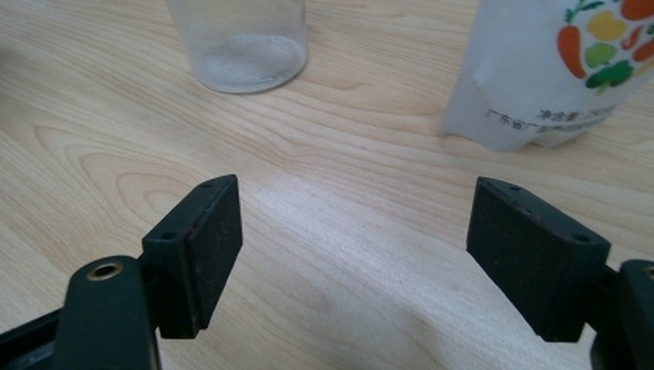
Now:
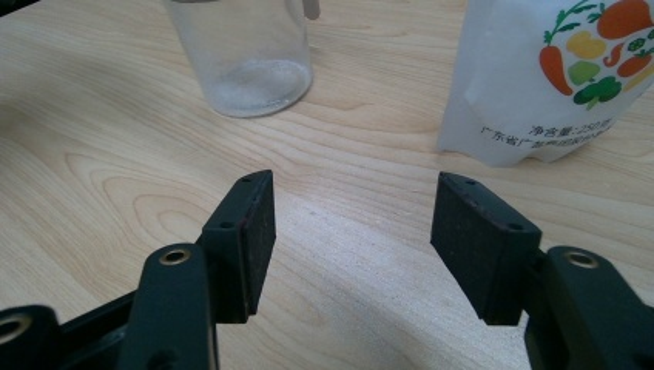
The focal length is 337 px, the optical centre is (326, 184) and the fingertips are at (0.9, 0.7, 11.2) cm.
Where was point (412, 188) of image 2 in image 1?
[416, 171]
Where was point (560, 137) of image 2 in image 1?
[566, 122]
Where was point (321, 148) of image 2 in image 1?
[320, 128]
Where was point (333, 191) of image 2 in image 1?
[334, 173]
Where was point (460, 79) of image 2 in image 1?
[470, 60]
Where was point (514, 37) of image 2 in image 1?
[532, 15]
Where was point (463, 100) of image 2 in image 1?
[471, 82]
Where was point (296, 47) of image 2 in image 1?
[292, 22]
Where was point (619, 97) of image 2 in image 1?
[629, 83]
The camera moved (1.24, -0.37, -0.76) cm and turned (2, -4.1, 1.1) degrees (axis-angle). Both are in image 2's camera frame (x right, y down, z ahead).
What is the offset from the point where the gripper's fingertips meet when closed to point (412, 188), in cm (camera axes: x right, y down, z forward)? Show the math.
Match in image 1: (416, 171)
Lens distortion: small
Without the rotation = (416, 171) rotated by (-2, 4.1, -1.1) degrees = (442, 181)
Disparity in x = 442 - 412 = 30 px
Pixels from centre = 442 - 326 = 116 px
Depth = (focal length * move right - pixels from centre * move ahead) / disparity = (337 * 1.24 - 116 * (-0.76)) / 30 = (417.88 - (-88.16)) / 30 = 506.04 / 30 = 16.9 cm
Right of the camera = (x - centre x) * depth / focal length = (412 - 326) * 16.9 / 337 = 4.3 cm
Down from the camera = (y - centre y) * depth / focal length = (188 - 184) * 16.9 / 337 = 0.2 cm
Offset = (right, down, depth) - fingertips = (4.3, 0.2, 16.9) - (0.9, 0.7, 11.2) = (3.4, -0.5, 5.7) cm
Is that point where the fingertips would close? no
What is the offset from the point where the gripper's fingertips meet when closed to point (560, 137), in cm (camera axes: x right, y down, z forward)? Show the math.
Match in image 1: (566, 122)
Lens distortion: small
Without the rotation = (566, 122) rotated by (-2, 4.1, -1.1) degrees = (601, 126)
Disparity in x = 601 - 560 = 41 px
Pixels from centre = 601 - 326 = 275 px
Depth = (focal length * move right - pixels from centre * move ahead) / disparity = (337 * 1.24 - 275 * (-0.76)) / 41 = (417.88 - (-209)) / 41 = 626.88 / 41 = 15.3 cm
Right of the camera: about 10.8 cm
Down from the camera: about -2.2 cm
Offset = (right, down, depth) - fingertips = (10.8, -2.2, 15.3) - (0.9, 0.7, 11.2) = (9.9, -2.9, 4.1) cm
Is that point where the fingertips would close? no
